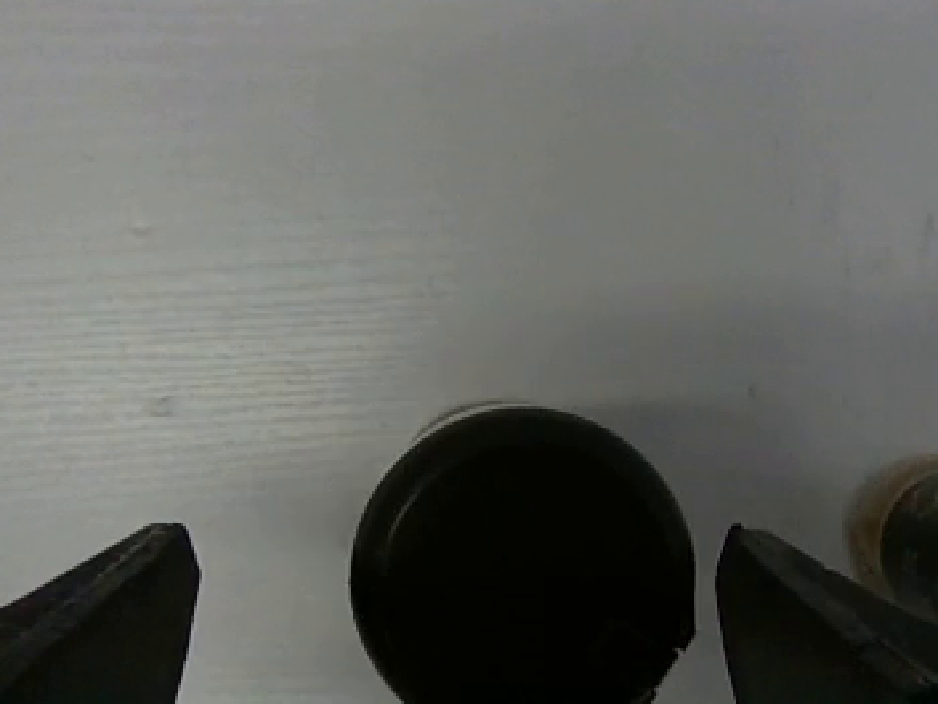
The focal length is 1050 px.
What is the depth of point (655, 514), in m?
0.121
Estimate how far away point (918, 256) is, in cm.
22.5
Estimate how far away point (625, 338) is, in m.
0.225
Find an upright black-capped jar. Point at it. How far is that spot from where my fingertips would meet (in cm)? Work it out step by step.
Where the fingertips would meet: pixel (450, 549), depth ≈ 14.9 cm
Upright black-capped jar: pixel (522, 612), depth ≈ 11.9 cm
Ahead = object depth − fingertip depth = 11.9 − 14.9 = -3.0 cm
Right of the fingertips ≈ 0.8 cm
Down from the fingertips ≈ 0.3 cm
Distance = √(ahead² + right² + down²) = √((-3.0)² + 0.8² + 0.3²) = 3.1 cm
